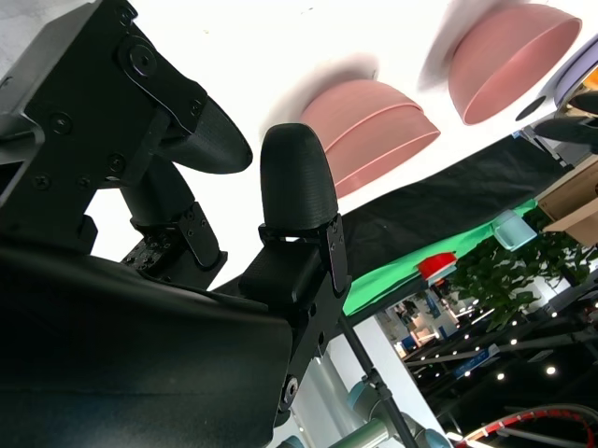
Prompt: From the camera's point of view, is point (529, 26) more than 0.4 ft away?
Response: yes

Prompt: farther from camera: point (476, 315) or point (568, 15)?
Response: point (476, 315)

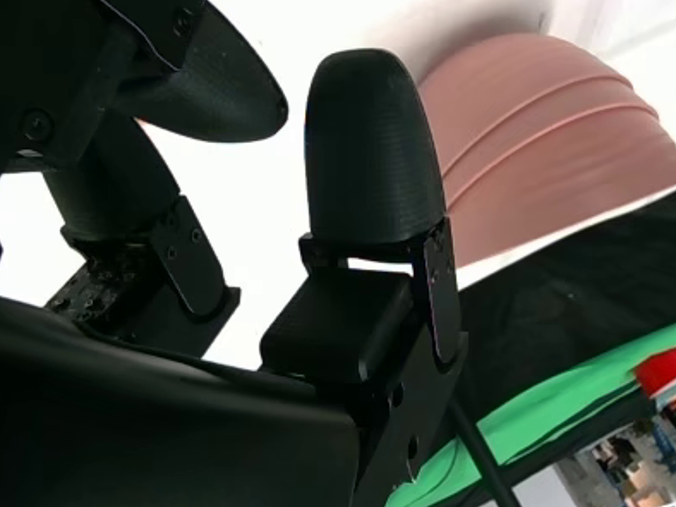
Prompt: From the camera's point of view, is point (539, 171) more than 1.5 ft away?
Response: no

Prompt: farther from camera: point (546, 54) or point (657, 219)?
Response: point (657, 219)

